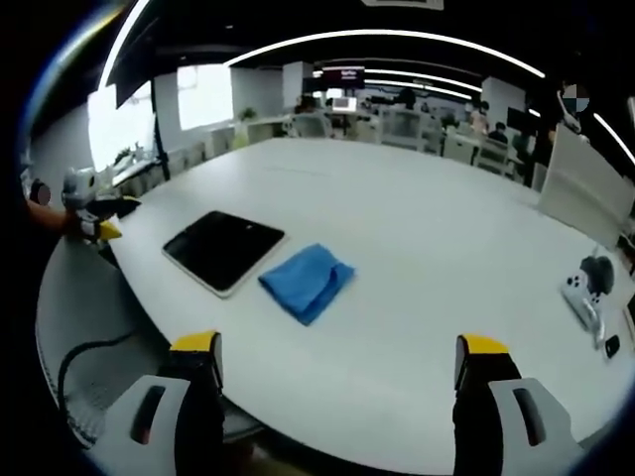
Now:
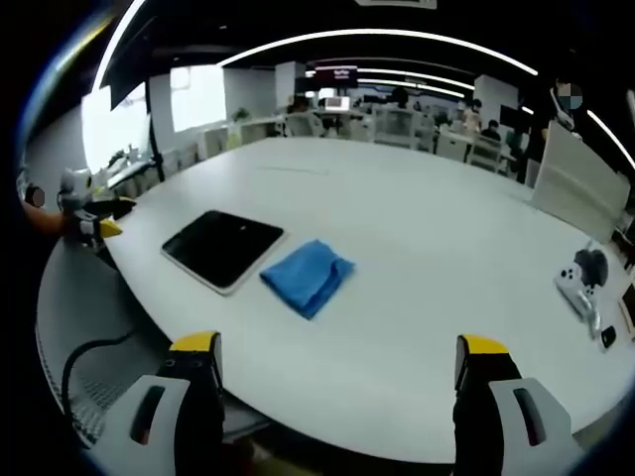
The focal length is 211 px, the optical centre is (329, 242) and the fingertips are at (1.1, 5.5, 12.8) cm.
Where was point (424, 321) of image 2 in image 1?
[424, 328]
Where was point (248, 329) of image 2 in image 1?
[246, 332]
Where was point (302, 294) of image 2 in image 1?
[300, 299]
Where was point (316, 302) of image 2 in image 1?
[314, 308]
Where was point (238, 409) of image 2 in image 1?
[234, 413]
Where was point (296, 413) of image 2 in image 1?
[289, 417]
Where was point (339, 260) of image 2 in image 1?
[340, 265]
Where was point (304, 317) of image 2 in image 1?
[301, 323]
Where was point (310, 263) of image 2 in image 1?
[309, 267]
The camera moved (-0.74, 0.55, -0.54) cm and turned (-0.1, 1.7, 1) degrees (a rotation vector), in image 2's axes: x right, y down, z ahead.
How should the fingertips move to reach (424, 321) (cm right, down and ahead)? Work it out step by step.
Match in image 1: (424, 328)
Lens distortion: too large to triangulate
Depth by eye: about 22.5 cm
Right of the camera: about 11.5 cm
Down from the camera: about 9.7 cm
Offset = (right, down, depth) - fingertips = (11.5, 9.7, 22.5) - (1.1, 5.5, 12.8) = (10.4, 4.2, 9.7) cm
Between the fingers? no
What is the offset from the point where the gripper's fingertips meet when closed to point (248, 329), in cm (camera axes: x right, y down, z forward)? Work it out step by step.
Match in image 1: (246, 332)
Lens distortion: too large to triangulate
Depth by eye: about 21.7 cm
Right of the camera: about -9.5 cm
Down from the camera: about 10.2 cm
Offset = (right, down, depth) - fingertips = (-9.5, 10.2, 21.7) - (1.1, 5.5, 12.8) = (-10.6, 4.7, 8.9) cm
Between the fingers? no
